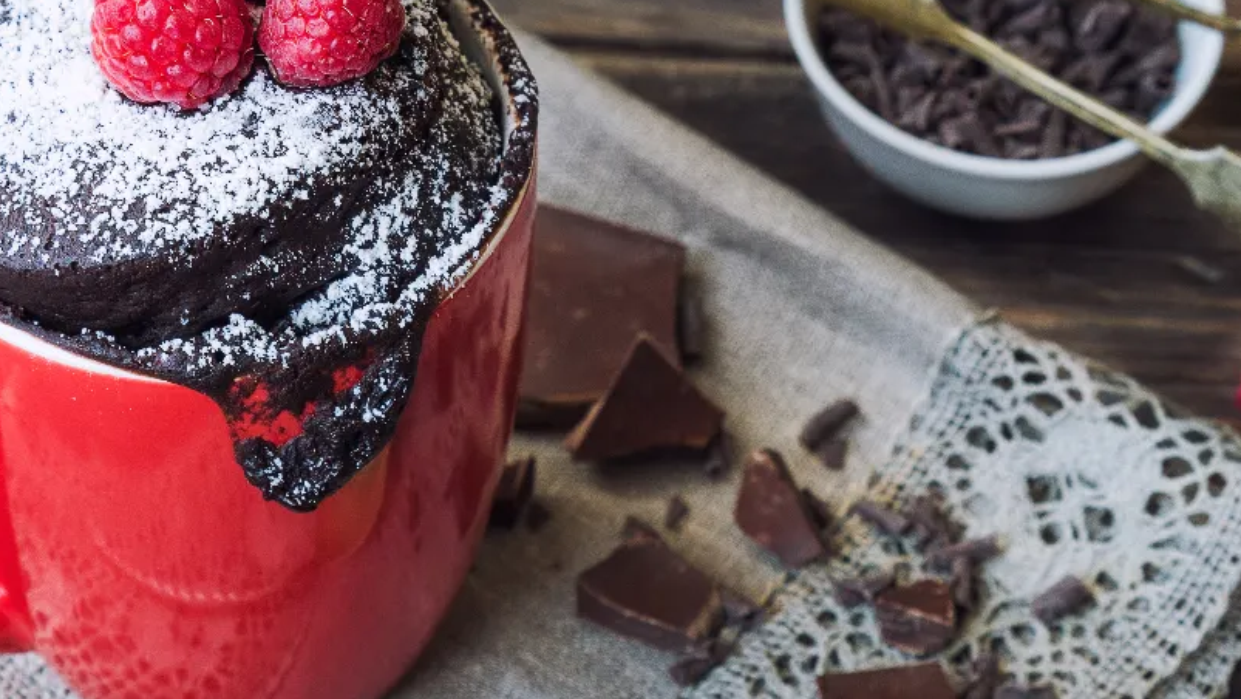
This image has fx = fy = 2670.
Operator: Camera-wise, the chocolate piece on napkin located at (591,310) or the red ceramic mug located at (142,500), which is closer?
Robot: the red ceramic mug
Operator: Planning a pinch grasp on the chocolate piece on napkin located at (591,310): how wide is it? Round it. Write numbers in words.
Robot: four centimetres
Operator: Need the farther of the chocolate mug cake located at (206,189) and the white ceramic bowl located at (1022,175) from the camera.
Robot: the white ceramic bowl
